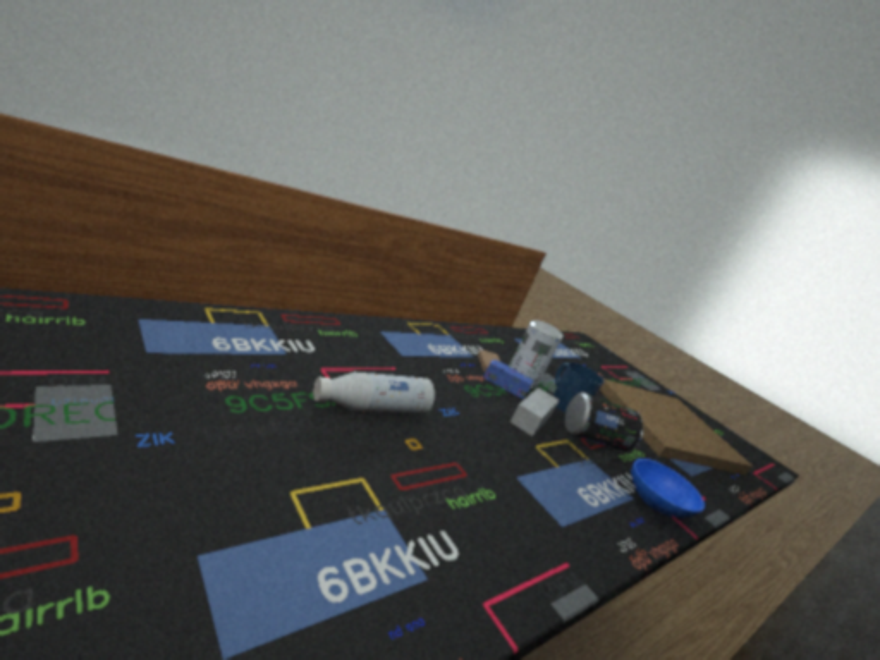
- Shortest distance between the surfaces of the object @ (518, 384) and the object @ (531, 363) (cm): 1.6 centimeters
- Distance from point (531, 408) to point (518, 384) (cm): 10.8 centimeters
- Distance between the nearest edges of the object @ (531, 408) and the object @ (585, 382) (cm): 5.0 centimeters
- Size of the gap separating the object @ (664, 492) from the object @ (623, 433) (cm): 4.6 centimeters
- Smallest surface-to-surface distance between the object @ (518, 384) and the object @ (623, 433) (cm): 7.4 centimeters
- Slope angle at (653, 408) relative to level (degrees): 0 degrees
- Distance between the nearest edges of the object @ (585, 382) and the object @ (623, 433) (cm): 2.3 centimeters
